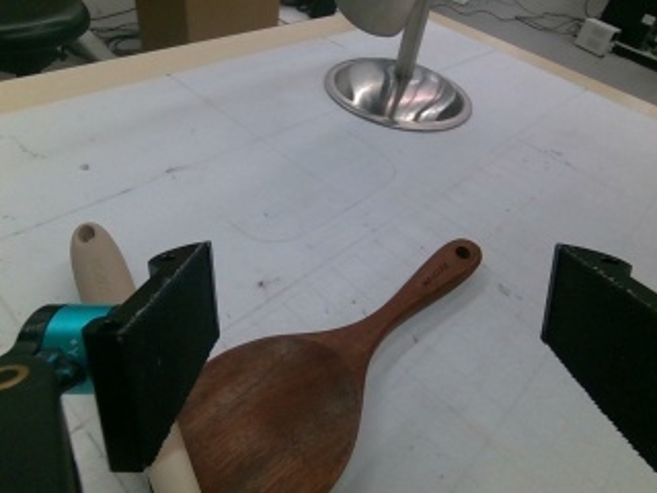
Q: Give me the difference in range between the spot at pixel 134,179 and the spot at pixel 641,438, the first being farther.
A) 22.8 cm
B) 14.7 cm
A: A
Q: Which is more close to camera, the spot at pixel 403,253 or the spot at pixel 417,118?
A) the spot at pixel 403,253
B) the spot at pixel 417,118
A: A
Q: Tell me the distance between the camera and the spot at pixel 534,344.
A) 24.3 cm
B) 4.2 cm
C) 7.5 cm
D) 13.5 cm
A: A
Q: Is the camera closer to the spot at pixel 366,206 than to the spot at pixel 169,401?
A) No
B) Yes
A: A
Q: How much is the distance from the spot at pixel 534,344 to the spot at pixel 641,438?
A) 4.1 cm
B) 1.9 cm
C) 18.6 cm
D) 8.7 cm
A: C
Q: distance from the spot at pixel 403,253 to the spot at pixel 169,401?
A) 21.8 cm
B) 11.1 cm
A: A
